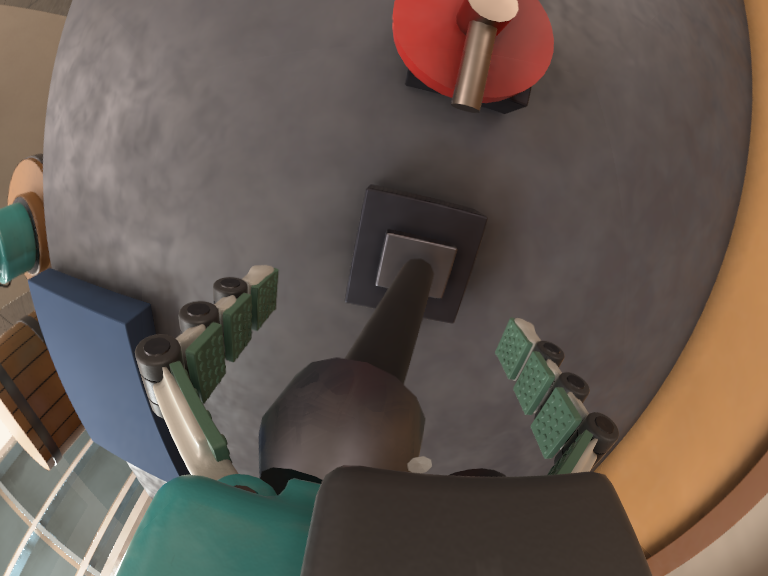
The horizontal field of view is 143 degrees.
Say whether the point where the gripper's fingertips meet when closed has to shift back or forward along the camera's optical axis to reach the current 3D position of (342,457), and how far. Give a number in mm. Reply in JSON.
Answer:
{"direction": "back", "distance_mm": 97}

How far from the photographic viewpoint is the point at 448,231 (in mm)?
214

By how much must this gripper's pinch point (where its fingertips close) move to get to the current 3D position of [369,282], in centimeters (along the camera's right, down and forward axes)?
(-1.6, -1.7, 8.2)

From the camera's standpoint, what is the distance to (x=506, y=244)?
10.05 inches

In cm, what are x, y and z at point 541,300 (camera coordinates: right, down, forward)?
(15.5, 1.2, 27.6)

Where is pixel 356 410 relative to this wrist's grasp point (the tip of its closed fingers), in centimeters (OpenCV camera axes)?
(-1.0, 1.2, -9.1)

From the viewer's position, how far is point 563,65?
187mm

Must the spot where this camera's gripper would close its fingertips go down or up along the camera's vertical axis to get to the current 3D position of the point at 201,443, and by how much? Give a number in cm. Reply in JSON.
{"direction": "down", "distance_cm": 2.1}

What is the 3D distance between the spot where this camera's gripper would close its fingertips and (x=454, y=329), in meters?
0.157

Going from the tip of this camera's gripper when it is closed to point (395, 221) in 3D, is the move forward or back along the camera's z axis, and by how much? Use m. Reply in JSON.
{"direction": "forward", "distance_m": 0.064}

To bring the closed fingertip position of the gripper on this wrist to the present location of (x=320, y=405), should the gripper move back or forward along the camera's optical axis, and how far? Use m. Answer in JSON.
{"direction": "back", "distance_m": 0.091}

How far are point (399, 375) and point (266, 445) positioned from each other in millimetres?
47

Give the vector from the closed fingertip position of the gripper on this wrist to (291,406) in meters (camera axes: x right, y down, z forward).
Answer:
(-0.024, 0.012, -0.090)

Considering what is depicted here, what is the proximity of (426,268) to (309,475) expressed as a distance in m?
0.148

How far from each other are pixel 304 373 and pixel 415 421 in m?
0.029

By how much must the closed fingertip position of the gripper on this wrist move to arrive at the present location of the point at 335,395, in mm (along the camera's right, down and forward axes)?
(-15, 10, -88)

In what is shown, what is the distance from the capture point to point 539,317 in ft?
0.930

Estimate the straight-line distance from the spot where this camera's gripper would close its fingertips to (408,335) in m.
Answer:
0.038

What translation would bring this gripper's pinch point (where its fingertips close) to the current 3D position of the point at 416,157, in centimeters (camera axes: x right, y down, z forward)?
(2.1, -11.6, 8.0)

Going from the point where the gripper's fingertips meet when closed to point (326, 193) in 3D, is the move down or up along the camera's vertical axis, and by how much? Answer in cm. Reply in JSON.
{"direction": "up", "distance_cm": 9.0}
